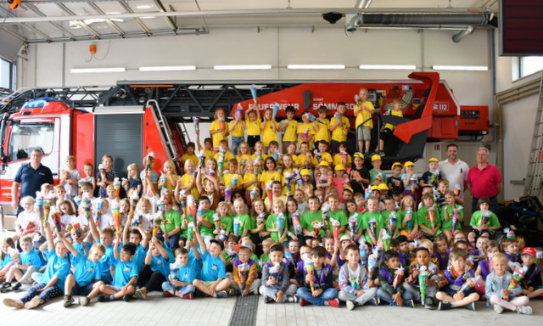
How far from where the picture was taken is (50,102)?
9.04 m

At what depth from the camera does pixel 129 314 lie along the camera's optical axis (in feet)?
16.3

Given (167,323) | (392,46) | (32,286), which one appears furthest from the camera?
(392,46)

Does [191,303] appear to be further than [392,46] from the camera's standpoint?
No

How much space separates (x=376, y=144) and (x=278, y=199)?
303 cm

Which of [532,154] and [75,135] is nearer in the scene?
[75,135]

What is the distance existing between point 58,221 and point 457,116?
322 inches

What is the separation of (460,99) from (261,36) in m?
7.13

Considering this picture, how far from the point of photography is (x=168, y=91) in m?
9.23

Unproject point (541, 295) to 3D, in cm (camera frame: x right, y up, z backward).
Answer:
(376, -183, -559)

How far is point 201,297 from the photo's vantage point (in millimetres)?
5652

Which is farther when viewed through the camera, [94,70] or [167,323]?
[94,70]

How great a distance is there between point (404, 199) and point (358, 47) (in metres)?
8.31

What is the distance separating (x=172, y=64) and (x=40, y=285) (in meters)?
9.86

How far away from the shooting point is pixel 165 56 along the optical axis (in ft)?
46.1

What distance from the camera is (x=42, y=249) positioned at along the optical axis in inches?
244

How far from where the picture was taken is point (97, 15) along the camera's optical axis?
1104cm

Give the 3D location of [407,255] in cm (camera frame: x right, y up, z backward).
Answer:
(205, -140, -605)

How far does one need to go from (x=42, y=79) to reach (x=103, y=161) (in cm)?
842

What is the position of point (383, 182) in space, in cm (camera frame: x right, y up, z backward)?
(215, -37, -775)

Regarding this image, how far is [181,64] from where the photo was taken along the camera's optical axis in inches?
550

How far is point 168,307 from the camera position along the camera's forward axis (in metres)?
5.25

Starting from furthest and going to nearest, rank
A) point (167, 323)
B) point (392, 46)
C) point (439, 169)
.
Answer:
point (392, 46) → point (439, 169) → point (167, 323)
